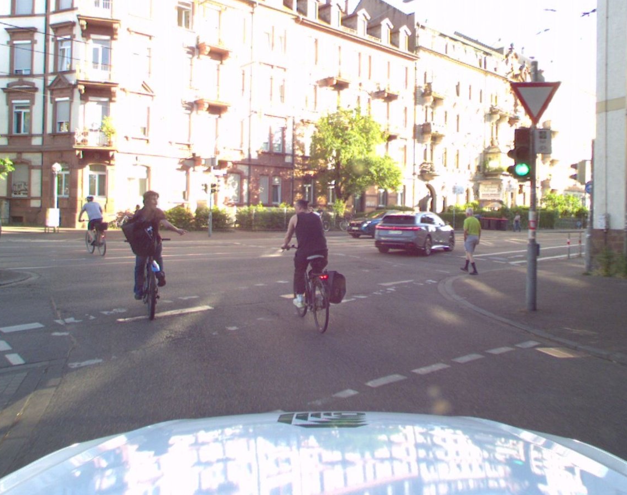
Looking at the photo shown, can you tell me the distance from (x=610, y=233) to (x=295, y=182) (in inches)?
1156

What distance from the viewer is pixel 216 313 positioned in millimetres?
8001

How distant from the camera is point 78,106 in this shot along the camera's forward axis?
3034cm

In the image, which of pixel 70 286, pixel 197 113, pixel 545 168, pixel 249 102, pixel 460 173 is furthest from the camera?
pixel 545 168

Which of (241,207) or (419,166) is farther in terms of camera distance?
(419,166)

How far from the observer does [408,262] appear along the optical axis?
54.5ft

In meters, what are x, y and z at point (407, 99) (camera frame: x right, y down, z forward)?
(8.69, -13.55, 48.78)

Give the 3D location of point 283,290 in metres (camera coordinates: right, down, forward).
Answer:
(-0.57, 0.77, 10.22)

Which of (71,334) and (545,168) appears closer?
(71,334)

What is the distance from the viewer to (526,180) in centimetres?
6279

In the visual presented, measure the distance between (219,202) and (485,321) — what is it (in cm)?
2957

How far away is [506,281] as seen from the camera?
41.1 feet

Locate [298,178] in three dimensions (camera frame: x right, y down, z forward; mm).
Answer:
(-1166, -5240, 40613)

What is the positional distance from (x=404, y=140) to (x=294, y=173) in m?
13.7

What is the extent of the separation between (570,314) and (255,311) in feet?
16.1

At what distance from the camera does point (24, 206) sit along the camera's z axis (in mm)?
32102

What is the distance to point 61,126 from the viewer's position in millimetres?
31400

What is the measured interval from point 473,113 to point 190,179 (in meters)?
34.4

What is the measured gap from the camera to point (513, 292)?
10.9m

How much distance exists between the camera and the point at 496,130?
59622mm

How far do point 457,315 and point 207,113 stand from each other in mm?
29779

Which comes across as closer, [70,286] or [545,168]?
[70,286]

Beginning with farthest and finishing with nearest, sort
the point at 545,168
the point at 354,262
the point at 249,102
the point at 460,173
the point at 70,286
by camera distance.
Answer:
the point at 545,168 → the point at 460,173 → the point at 249,102 → the point at 354,262 → the point at 70,286
